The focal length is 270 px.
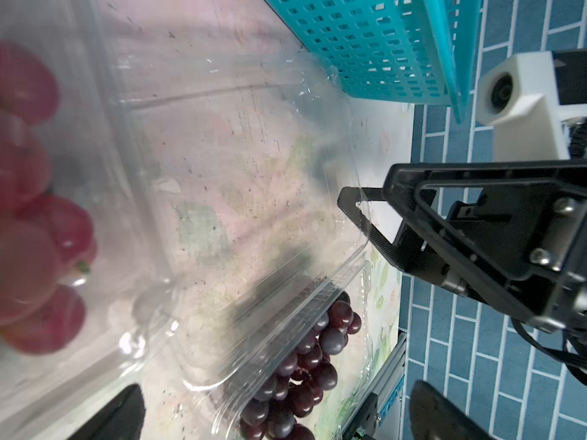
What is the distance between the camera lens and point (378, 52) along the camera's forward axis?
205mm

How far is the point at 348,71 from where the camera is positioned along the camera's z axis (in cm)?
24.2

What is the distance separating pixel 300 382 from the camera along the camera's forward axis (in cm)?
22.7

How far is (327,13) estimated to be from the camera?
0.587ft

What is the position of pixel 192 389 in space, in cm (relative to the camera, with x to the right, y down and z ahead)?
(-6.4, 10.0, 16.2)

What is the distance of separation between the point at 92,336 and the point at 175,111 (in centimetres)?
11.1

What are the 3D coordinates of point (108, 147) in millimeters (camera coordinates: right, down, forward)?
(-83, -30, 117)

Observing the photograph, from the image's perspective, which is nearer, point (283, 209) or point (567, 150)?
point (567, 150)

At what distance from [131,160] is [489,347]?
0.671 m

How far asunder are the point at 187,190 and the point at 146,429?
12.5 centimetres

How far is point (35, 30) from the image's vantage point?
96 mm

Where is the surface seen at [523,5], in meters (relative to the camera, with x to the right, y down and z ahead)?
(0.377, -0.330, 0.490)

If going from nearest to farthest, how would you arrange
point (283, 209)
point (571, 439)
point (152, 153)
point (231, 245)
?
point (152, 153), point (231, 245), point (283, 209), point (571, 439)

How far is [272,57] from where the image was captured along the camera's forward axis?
20.0 centimetres

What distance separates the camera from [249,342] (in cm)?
20.1

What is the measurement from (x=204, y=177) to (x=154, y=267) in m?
0.056

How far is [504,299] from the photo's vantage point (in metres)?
0.118

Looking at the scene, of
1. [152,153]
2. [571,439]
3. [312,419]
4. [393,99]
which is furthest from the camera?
[571,439]

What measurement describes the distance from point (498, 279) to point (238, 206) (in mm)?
145

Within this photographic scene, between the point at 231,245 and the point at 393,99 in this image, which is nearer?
the point at 231,245

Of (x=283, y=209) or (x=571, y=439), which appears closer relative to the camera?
(x=283, y=209)

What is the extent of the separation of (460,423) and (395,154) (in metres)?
0.431

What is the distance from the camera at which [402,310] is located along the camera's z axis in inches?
25.05
